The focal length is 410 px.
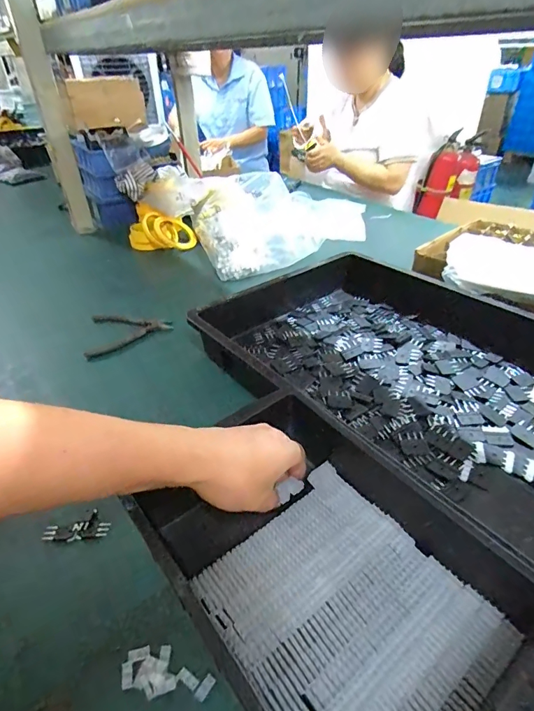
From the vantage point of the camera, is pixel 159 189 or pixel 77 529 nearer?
pixel 77 529

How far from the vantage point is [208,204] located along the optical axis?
41.42 inches

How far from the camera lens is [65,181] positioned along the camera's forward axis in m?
1.176

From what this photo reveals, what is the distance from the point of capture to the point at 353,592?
32.5 cm

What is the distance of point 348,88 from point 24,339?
139.9 cm

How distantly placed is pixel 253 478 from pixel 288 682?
0.451ft

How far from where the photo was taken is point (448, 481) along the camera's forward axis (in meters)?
0.427

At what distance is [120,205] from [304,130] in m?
0.757

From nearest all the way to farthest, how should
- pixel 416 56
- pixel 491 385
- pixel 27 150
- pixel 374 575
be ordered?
pixel 374 575, pixel 491 385, pixel 416 56, pixel 27 150

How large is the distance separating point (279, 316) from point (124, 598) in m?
0.475

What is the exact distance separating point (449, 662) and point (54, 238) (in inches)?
48.28

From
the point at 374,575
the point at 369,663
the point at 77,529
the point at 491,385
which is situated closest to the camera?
the point at 369,663

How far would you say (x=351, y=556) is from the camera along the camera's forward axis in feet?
1.134

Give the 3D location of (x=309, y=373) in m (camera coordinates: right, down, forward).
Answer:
(0.059, 0.025, 0.568)

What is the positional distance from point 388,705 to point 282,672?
0.072m

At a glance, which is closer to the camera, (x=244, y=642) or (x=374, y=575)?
(x=244, y=642)

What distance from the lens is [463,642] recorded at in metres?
0.295

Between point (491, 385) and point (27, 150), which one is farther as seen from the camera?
point (27, 150)

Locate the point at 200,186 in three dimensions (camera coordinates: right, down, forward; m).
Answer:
(-0.163, -0.419, 1.009)

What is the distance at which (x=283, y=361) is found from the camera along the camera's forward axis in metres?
0.594

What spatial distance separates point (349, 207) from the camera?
3.793ft

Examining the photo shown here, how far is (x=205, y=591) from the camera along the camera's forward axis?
12.78 inches

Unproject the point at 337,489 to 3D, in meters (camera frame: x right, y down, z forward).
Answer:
(0.069, 0.131, 0.398)
